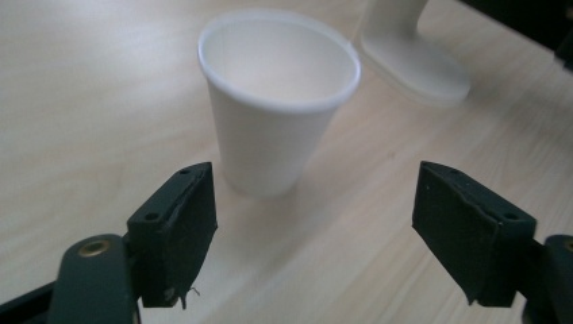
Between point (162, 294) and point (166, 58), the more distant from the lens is point (166, 58).
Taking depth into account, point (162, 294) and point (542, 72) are 502 millimetres apart.
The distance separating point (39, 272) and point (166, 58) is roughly 195 millimetres.
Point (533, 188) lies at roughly 250 millimetres from the camera.
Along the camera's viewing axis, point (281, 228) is 197 millimetres out.
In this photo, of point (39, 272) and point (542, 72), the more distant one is point (542, 72).
